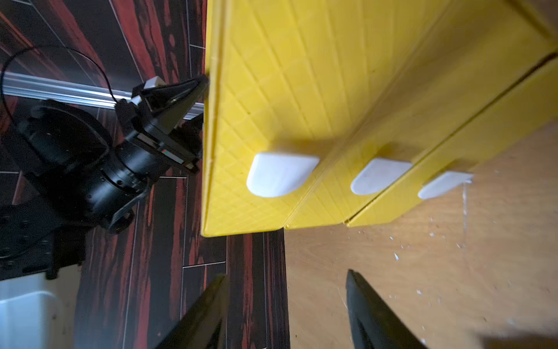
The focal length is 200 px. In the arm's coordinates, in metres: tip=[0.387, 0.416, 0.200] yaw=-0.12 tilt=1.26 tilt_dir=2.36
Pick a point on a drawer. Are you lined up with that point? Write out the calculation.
Drawer: pixel (498, 121)
Spot straight below the gripper: (490, 252)
Gap right in the image ≈ 0.037 m
Gap up in the image ≈ 0.086 m
Image right, in the arm's axes = (cos(yaw), sin(yaw)) = (cos(-0.12), sin(-0.12)) = (0.993, -0.120)
Image up, in the arm's axes = (-sin(yaw), cos(yaw)) = (0.120, 0.993)
Move = gap right × image right + gap up × image up = 0.037 × (0.993, -0.120) + 0.086 × (0.120, 0.993) = (0.047, 0.081) m
Goal = tip + move = (0.387, 0.416) + (0.047, 0.081) = (0.434, 0.497) m
Distance to move = √(0.047² + 0.081²) = 0.094 m
Lined up (within 0.02 m)? 0.094 ≥ 0.02, so no
